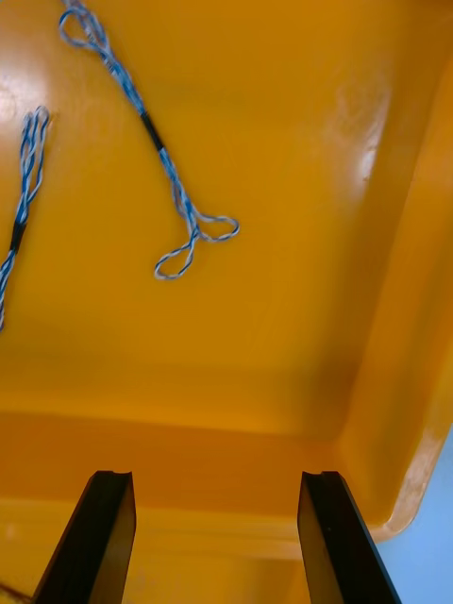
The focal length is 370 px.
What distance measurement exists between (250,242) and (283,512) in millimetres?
152

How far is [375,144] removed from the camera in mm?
204

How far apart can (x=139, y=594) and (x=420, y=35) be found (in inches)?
16.82

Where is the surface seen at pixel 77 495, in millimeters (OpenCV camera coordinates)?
(-75, 103, 196)

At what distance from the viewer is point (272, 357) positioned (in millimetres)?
240

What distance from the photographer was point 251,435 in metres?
0.257

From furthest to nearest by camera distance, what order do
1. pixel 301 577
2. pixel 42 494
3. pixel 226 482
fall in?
pixel 301 577, pixel 226 482, pixel 42 494

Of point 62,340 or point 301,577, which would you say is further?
point 301,577

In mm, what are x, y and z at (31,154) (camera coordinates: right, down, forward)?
(-98, -78, 194)

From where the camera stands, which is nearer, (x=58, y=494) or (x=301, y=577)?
(x=58, y=494)

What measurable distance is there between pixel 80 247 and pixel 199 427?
0.140 metres

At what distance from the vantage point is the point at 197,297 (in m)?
0.225

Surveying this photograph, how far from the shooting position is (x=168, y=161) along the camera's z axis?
0.199 meters

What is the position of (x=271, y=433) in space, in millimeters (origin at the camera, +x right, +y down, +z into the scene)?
(37, 92, 258)

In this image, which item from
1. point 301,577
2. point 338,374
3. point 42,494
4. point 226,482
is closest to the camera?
point 42,494

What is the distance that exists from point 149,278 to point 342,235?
11.6 cm

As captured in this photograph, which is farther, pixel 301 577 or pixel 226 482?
pixel 301 577

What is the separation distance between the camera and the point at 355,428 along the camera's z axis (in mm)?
248

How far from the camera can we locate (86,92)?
0.188 m

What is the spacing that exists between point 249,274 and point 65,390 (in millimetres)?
140

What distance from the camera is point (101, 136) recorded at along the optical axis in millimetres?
194

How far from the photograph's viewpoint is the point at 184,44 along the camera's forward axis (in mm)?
183

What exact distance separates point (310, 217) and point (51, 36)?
16.1 centimetres
